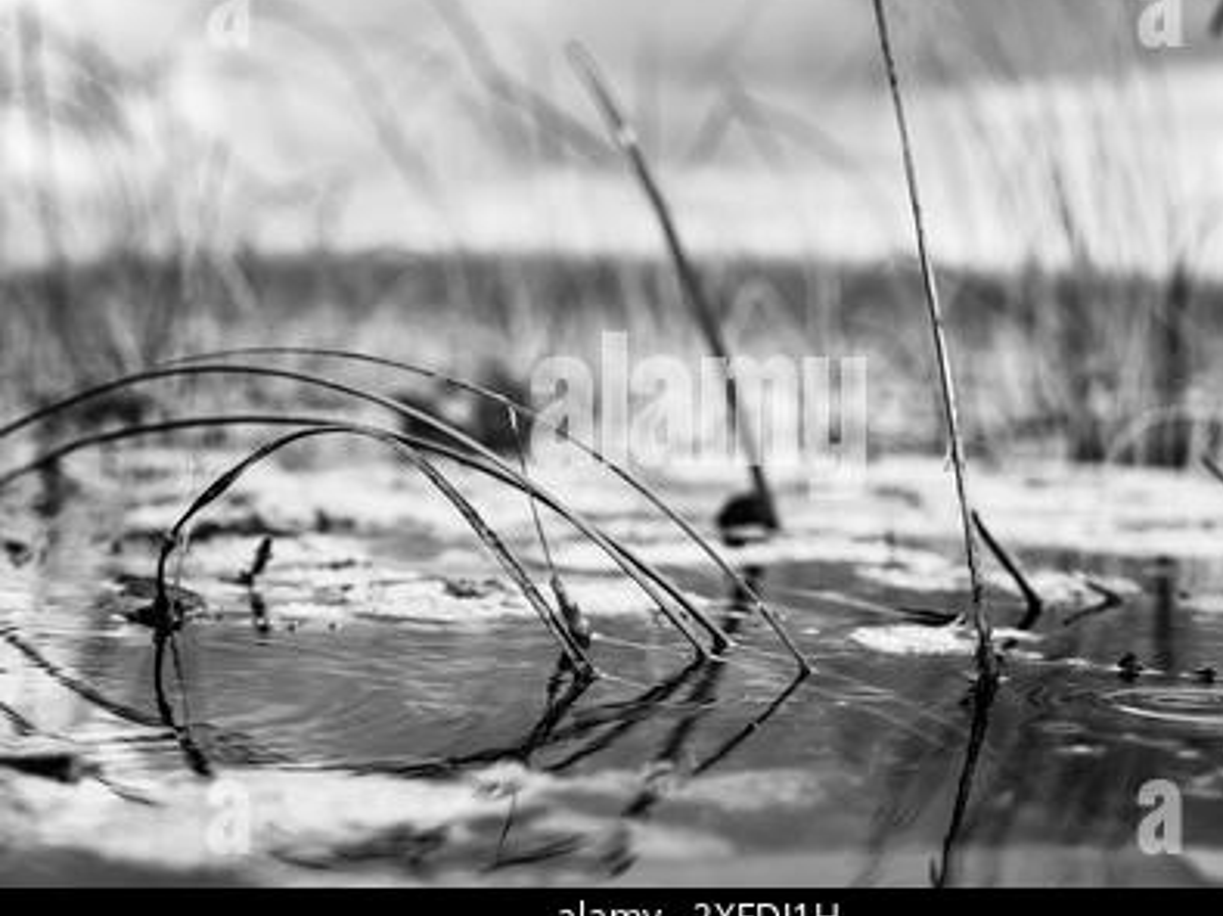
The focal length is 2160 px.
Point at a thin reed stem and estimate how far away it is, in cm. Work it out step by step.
Position in the image: (681, 262)
Edge pixels: (582, 45), (774, 523)
Apparent size = sqrt((774 - 582)^2 + (523 - 45)^2) = 515 px
True size: about 42.0 cm
Depth = focal length * true size / apparent size = 2160 * 42.0 / 515 = 176.2 cm
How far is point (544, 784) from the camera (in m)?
1.163
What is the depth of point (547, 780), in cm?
116.8
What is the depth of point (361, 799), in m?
1.137
